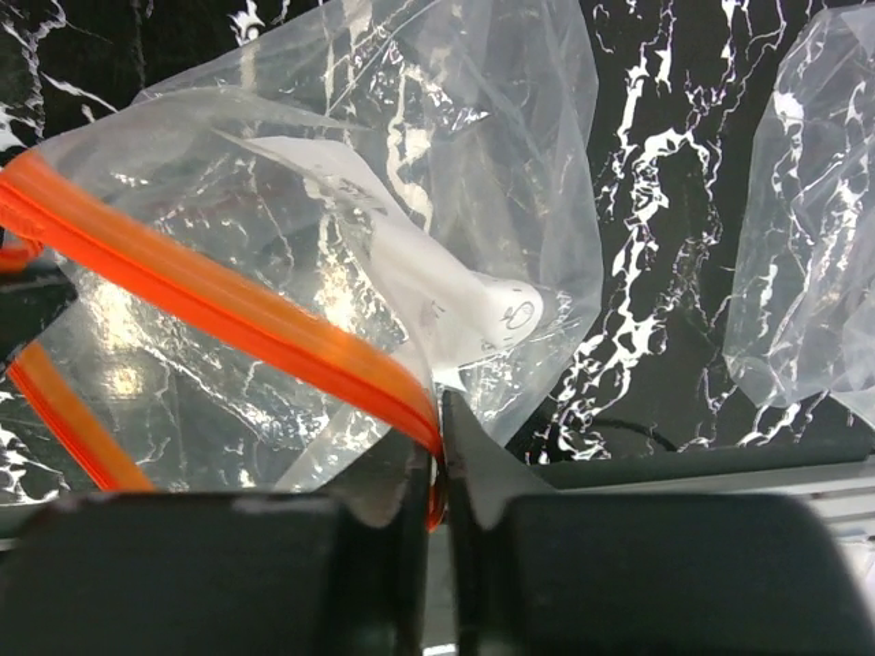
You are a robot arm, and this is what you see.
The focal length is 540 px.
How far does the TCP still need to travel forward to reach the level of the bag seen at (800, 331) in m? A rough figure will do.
Roughly 0.15 m.

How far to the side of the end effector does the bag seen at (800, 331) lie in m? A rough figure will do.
Maybe 0.24 m to the right.

